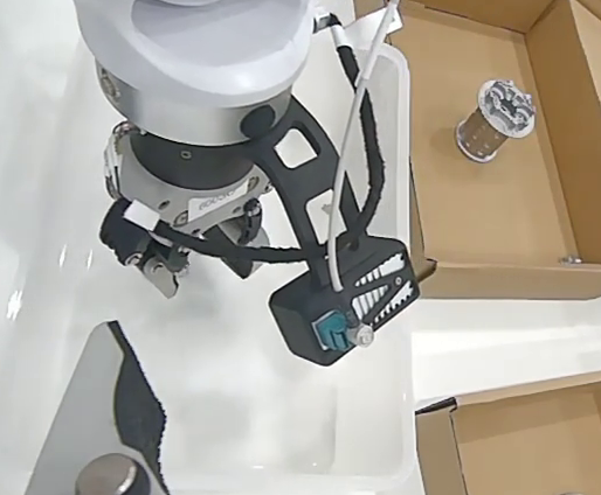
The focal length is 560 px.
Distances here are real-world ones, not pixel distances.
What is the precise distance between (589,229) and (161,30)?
0.43 metres

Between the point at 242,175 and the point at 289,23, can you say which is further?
the point at 242,175

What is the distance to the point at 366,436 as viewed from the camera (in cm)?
36.8

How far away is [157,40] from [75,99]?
0.26 m

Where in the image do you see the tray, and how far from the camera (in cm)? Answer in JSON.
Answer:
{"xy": [371, 453], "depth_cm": 35.9}

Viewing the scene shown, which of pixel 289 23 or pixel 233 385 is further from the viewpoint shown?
pixel 233 385

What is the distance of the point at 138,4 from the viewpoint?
7.24 inches

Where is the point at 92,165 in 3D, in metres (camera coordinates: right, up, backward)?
(-0.133, 0.051, -0.406)

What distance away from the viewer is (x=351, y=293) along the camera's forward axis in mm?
255

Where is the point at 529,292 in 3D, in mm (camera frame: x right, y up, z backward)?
(190, -42, -450)

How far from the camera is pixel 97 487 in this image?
0.09m

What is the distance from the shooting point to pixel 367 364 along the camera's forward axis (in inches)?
15.11

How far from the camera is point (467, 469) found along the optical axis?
1.273 feet

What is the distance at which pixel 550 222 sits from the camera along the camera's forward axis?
1.624 feet

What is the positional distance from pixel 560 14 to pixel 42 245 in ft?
1.65

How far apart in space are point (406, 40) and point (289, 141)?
13.19 inches

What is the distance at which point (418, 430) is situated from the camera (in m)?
0.36

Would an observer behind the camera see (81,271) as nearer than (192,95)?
No
